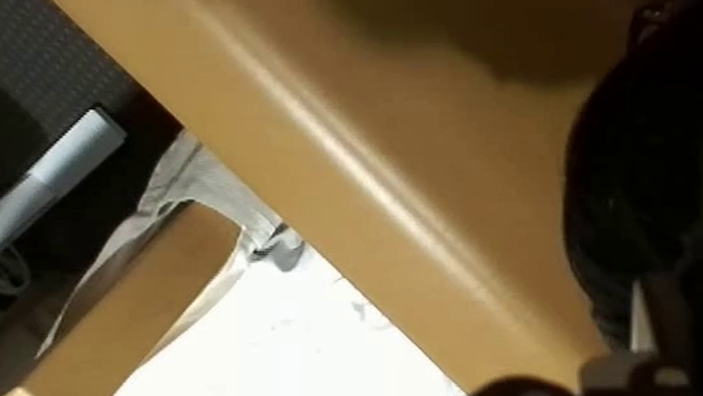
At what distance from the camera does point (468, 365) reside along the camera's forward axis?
0.840 m

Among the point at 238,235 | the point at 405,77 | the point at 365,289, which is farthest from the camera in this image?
the point at 238,235

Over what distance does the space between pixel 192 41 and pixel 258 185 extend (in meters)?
0.130

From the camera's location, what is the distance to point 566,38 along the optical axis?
2.570 ft

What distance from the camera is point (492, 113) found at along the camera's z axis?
0.759m

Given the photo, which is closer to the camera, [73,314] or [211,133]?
[211,133]

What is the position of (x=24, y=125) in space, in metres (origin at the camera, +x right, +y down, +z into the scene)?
(-0.688, -0.151, 2.247)

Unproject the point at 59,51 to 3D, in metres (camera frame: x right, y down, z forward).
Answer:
(-0.564, -0.287, 2.063)

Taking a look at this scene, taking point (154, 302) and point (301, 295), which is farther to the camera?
point (301, 295)

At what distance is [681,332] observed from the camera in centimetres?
13.7

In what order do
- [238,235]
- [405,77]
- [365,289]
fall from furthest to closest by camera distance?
[238,235]
[365,289]
[405,77]

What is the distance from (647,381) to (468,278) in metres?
0.653

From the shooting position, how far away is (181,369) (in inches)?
50.01

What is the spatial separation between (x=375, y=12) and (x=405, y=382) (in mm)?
530

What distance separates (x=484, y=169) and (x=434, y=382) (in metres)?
0.429

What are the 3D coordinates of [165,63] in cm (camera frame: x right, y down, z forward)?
(-13.5, -10.1, 76.9)

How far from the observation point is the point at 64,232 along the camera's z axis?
241.8 cm

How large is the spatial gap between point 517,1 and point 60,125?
63.24 inches

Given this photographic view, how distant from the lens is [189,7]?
725mm

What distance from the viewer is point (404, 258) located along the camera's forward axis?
78.8 centimetres

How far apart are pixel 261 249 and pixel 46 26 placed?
1.185 m

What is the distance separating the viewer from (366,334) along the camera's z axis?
109.9cm

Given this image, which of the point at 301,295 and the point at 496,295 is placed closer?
the point at 496,295
